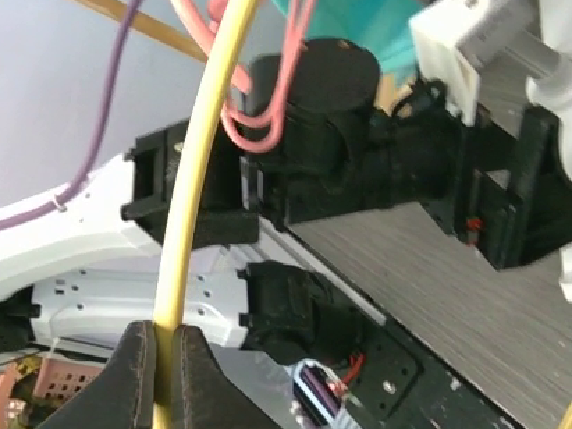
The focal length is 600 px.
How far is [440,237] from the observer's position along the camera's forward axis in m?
0.61

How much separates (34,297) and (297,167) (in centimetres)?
27.4

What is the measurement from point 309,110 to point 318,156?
0.04 metres

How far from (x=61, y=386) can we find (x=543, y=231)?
78.7 cm

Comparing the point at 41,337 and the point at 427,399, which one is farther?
the point at 427,399

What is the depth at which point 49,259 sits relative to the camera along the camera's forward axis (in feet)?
1.36

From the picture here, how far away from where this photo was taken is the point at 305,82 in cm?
33.0

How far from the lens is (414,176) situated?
397 mm

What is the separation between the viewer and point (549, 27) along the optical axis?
1.874 ft

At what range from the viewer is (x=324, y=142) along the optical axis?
34.4cm

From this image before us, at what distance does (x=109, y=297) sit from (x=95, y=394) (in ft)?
1.45

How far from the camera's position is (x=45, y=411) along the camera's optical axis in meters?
0.92

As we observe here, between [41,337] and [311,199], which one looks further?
[41,337]

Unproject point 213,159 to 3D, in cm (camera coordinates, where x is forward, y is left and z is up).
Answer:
(37.2, 4.5, 3.4)

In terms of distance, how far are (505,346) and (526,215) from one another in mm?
182

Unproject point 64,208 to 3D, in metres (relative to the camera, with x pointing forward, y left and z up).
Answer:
(0.408, 0.156, 0.005)

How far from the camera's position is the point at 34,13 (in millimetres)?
676

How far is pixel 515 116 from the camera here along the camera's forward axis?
1.933ft

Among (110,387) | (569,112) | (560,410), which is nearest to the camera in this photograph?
(110,387)

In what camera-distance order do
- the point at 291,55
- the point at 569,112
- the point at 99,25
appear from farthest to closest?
the point at 99,25 > the point at 569,112 > the point at 291,55

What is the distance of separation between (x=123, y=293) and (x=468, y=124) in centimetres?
30.6

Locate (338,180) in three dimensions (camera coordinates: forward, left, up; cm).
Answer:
(37.3, -3.0, 2.0)

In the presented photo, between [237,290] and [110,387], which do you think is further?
[237,290]
